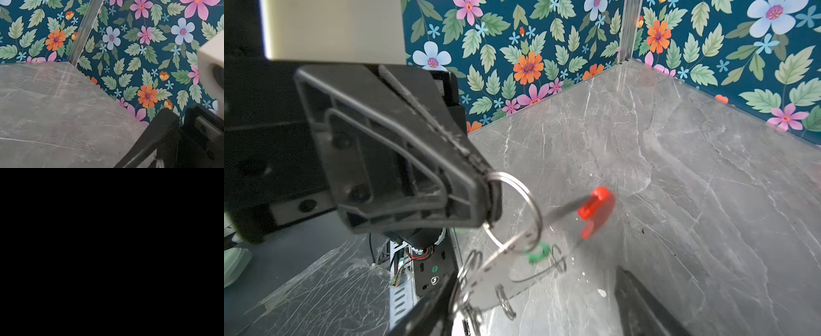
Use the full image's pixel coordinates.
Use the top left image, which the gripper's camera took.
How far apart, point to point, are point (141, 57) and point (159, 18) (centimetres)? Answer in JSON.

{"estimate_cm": 15.3}

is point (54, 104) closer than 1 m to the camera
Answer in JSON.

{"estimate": true}

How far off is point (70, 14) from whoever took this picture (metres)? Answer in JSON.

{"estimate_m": 0.902}

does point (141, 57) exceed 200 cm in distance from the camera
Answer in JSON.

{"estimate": false}

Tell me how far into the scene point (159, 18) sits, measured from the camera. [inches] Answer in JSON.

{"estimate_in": 31.3}

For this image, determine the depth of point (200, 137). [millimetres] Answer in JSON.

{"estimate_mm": 163}

